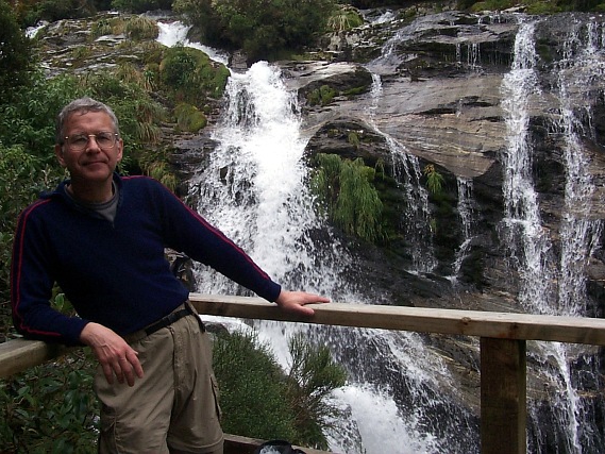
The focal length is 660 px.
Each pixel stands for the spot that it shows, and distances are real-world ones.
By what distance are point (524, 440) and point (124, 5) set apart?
2256 cm

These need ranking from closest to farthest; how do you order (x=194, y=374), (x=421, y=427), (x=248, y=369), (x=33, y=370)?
(x=194, y=374) → (x=33, y=370) → (x=248, y=369) → (x=421, y=427)

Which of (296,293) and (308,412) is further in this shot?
(308,412)

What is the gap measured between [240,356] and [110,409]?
317cm

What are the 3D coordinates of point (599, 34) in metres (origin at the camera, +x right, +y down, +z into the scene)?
(5.22, -3.39, 11.57)

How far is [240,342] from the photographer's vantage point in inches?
211

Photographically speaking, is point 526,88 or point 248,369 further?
point 526,88

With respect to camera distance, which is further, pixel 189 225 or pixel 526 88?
pixel 526 88

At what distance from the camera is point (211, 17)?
1664cm

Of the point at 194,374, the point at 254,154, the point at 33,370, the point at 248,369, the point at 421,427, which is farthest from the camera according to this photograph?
the point at 254,154

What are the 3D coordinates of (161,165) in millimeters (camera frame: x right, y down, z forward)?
(-2264, -987, 10514)

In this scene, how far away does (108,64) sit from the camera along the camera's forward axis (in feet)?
46.9

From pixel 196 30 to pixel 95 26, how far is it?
3.06 metres

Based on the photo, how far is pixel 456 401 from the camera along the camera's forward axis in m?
7.36

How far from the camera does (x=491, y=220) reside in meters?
9.07

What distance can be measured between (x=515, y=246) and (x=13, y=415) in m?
7.51

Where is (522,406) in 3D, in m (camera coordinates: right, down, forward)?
(0.67, 0.55, 2.00)

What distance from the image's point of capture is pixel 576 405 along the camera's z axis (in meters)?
7.51

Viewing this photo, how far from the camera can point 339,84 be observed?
41.2ft

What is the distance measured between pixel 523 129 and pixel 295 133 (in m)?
3.80

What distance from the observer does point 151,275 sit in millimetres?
1986

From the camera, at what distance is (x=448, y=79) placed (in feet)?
39.2

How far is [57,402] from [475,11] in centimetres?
1449
